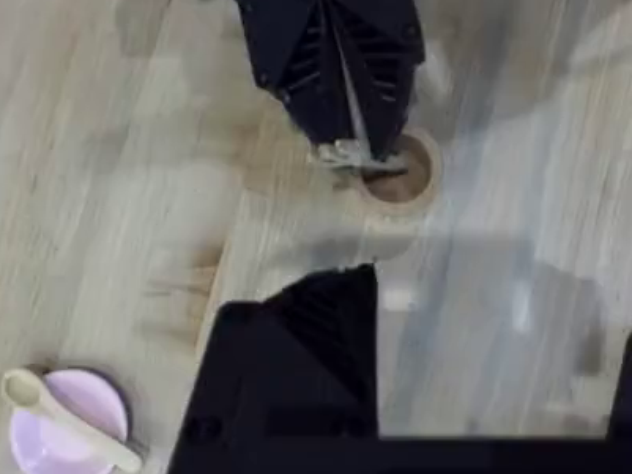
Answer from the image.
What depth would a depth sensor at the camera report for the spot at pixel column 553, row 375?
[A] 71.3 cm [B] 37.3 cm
B
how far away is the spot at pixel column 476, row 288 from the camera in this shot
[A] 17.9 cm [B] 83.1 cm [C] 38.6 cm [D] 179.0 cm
C
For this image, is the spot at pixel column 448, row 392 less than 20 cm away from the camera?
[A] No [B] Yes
A
